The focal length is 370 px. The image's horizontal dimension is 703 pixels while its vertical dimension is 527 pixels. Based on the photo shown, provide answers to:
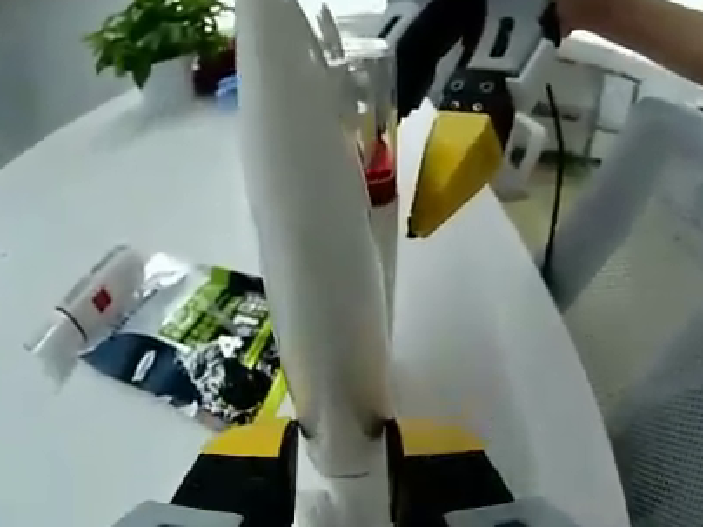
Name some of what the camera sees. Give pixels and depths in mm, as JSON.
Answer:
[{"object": "potted green plant", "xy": [160, 35], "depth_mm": 586}]

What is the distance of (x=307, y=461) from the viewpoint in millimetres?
159

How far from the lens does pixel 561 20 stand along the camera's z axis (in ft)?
0.509

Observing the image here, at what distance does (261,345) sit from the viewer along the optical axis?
0.213 meters

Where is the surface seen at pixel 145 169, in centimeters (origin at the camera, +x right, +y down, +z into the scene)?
(-29.5, -13.6, 45.9)

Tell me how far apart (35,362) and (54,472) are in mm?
102

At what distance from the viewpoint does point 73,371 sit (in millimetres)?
195

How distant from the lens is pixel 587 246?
23.4cm

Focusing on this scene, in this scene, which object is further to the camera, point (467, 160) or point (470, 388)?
point (470, 388)

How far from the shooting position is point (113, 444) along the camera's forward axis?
0.520 ft

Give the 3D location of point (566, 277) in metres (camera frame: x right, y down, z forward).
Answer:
(0.164, 0.010, 0.248)

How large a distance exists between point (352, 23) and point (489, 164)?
77.69 inches

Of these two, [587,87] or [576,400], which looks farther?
[587,87]

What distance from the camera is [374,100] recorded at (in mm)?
96

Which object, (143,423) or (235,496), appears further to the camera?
(143,423)

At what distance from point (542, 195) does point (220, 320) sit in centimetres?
178.0

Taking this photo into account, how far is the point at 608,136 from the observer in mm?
1876

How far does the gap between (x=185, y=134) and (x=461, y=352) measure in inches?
22.59
